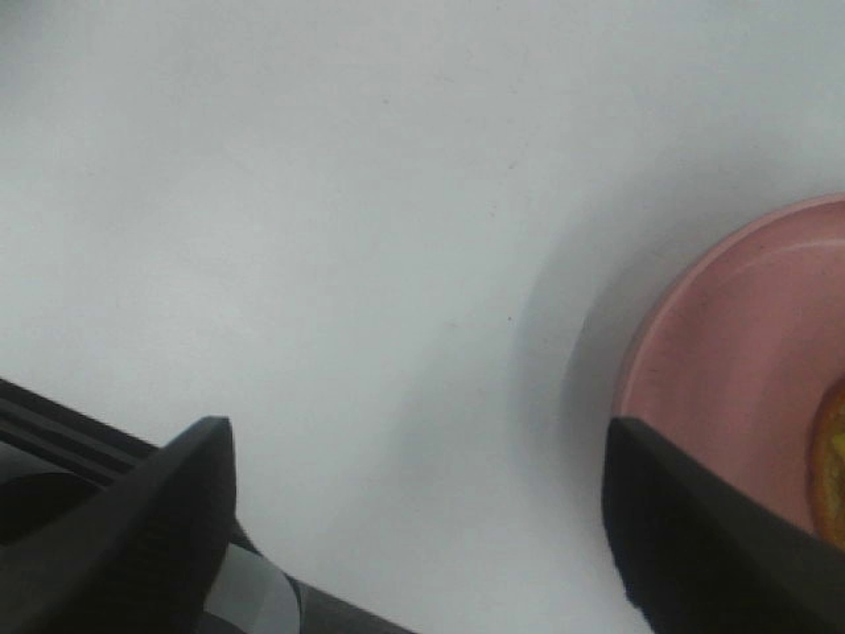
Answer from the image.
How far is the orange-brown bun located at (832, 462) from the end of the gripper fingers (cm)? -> approximately 19.6 cm
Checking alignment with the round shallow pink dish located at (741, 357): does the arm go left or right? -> right
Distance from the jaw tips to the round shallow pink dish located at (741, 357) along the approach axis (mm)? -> approximately 140 mm
